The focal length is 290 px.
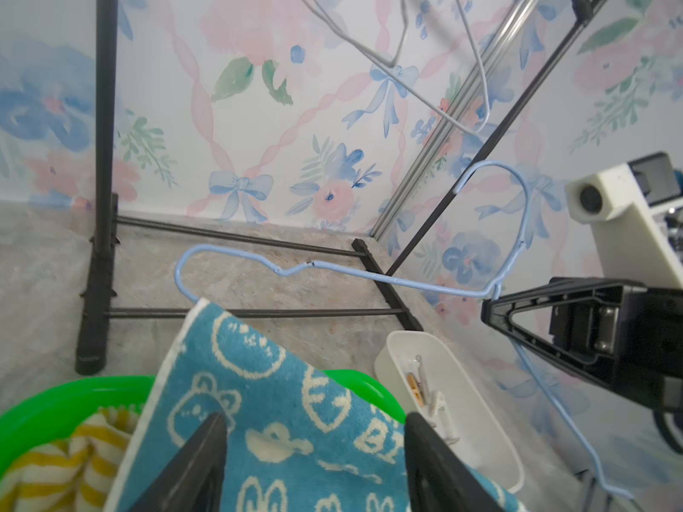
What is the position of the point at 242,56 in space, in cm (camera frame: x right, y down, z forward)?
(-16.5, -30.9, 46.9)

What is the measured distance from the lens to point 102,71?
10.28 inches

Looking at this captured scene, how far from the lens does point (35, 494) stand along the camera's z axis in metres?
0.165

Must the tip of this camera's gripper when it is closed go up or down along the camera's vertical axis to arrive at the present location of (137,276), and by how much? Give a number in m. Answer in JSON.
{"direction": "up", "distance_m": 0.023}

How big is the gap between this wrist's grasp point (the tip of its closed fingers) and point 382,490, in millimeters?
135

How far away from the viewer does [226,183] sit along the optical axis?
590 mm

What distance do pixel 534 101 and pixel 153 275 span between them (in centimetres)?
86.7

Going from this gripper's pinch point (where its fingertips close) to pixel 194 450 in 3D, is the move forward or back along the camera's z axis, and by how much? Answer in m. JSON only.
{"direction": "back", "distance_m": 0.027}

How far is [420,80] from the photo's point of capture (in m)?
0.706

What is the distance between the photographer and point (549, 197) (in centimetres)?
68.2

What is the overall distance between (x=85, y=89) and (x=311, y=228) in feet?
1.704

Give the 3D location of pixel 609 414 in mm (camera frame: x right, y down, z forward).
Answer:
(525, 293, 600)

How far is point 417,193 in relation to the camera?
91.9 cm

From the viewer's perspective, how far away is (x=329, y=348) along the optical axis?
49.7 cm

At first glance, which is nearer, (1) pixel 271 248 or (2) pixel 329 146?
(1) pixel 271 248

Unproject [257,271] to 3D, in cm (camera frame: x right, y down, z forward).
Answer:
(-16.4, 2.9, 54.5)

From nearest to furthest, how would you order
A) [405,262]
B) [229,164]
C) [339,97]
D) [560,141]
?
[229,164] → [339,97] → [560,141] → [405,262]

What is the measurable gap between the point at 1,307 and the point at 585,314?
545 millimetres

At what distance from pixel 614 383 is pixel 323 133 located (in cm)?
60.5

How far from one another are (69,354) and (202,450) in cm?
34.9

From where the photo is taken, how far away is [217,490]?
0.063m

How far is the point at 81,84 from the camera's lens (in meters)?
0.377

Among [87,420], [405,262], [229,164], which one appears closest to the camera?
[87,420]

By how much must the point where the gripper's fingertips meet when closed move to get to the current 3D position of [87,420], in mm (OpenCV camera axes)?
(-181, 61, 102)

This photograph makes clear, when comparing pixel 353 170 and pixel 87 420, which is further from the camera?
pixel 353 170

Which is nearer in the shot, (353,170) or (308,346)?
(308,346)

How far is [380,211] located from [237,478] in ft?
2.957
